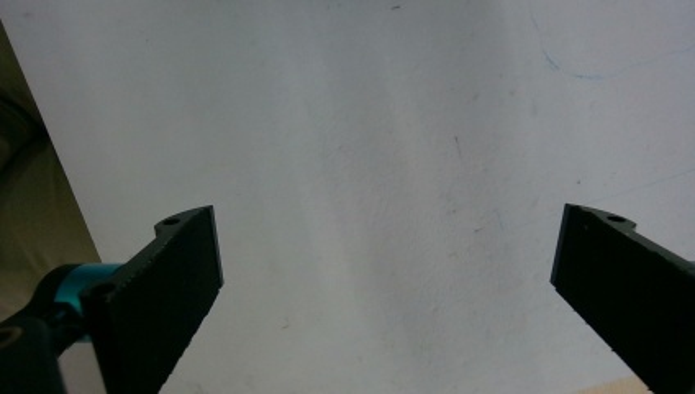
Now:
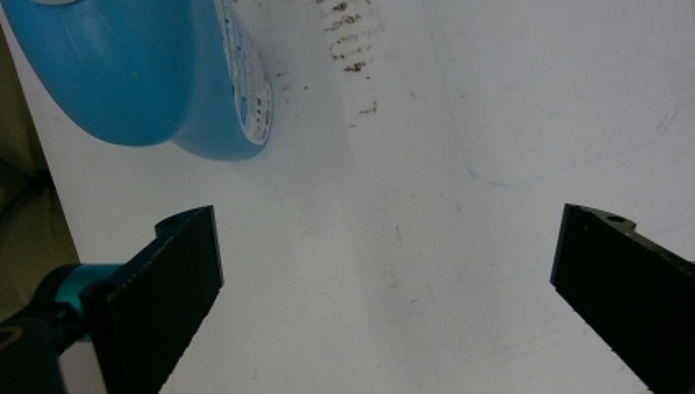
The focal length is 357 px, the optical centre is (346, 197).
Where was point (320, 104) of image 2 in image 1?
out of view
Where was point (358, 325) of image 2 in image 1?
[410, 263]
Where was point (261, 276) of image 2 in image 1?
[290, 206]
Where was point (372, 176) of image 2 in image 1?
[423, 73]
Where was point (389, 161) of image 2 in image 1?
[443, 53]
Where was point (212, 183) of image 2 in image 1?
[224, 92]
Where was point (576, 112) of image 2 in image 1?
out of view
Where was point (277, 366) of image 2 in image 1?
[315, 315]
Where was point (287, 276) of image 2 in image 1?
[322, 205]
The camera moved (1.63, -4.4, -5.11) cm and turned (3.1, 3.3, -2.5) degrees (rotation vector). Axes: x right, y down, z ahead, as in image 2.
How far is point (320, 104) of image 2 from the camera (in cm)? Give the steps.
In image 1: out of view, so can't triangulate
Estimated depth ≈ 26.1 cm
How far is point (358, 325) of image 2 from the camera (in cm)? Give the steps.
In image 1: (410, 263)
Lens distortion: small
With the camera's turn undone = (410, 263) rotated by (-3.1, -3.3, 2.5) degrees = (386, 285)
Shift in y = 285 − 325 = -40 px
Pixels from centre = 285 − 197 = 88 px
Depth = (focal length × move down − pixels from centre × move ahead) / shift = (357 × (-4.4) − 88 × (-5.11)) / (-40) = (-1570.8 − (-449.68)) / (-40) = -1121.12 / (-40) = 28.0 cm
